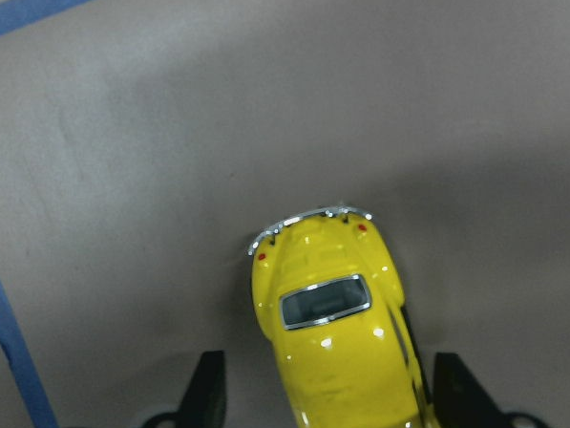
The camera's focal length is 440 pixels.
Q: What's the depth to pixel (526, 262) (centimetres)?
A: 15.2
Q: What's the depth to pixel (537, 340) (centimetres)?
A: 15.6
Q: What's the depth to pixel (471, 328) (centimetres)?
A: 15.8
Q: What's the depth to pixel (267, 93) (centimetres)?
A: 15.1
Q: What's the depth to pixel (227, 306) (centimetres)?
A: 16.4
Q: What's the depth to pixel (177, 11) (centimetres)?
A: 14.9
